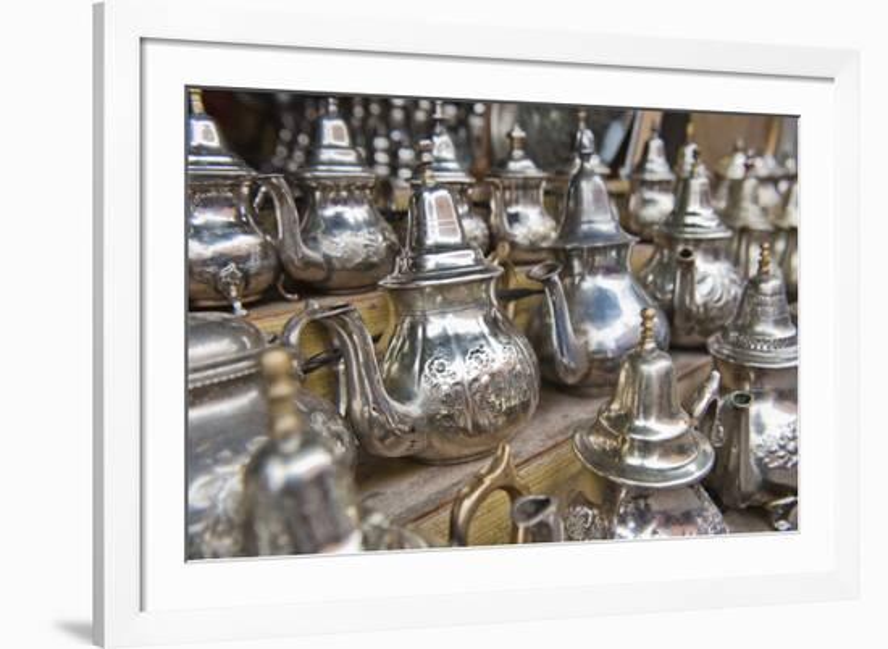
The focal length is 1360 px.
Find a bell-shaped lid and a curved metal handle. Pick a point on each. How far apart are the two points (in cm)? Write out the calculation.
Bell-shaped lid: at (645, 425), depth ~ 96.7 cm
Curved metal handle: at (483, 491), depth ~ 93.5 cm
Offset in the image plane ~ 12.3 cm
Depth offset = 96.7 - 93.5 = 3.2 cm
Distance = sqrt(offset in the image plane**2 + depth offset**2) = sqrt(12.3**2 + 3.2**2) = 12.7 cm
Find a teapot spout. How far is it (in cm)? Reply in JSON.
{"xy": [368, 389], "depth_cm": 92.4}
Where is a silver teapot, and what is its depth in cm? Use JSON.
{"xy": [436, 347], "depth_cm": 94.1}
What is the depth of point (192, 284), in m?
0.890
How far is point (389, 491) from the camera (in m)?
0.926
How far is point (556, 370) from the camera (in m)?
1.027
